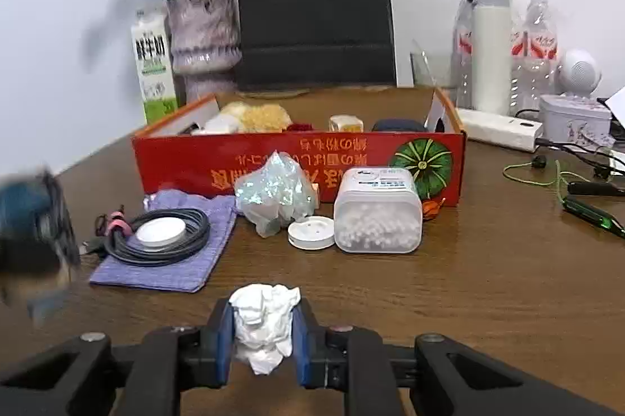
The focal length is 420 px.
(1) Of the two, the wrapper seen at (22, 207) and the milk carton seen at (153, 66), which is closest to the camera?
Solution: the wrapper
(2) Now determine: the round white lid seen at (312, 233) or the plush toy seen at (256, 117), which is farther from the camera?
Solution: the plush toy
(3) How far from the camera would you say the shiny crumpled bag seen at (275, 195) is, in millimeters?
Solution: 331 millimeters
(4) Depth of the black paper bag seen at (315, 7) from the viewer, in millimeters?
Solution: 601 millimeters
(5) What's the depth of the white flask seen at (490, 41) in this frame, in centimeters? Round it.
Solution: 50 centimeters
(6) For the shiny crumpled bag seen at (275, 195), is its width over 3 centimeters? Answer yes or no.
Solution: yes
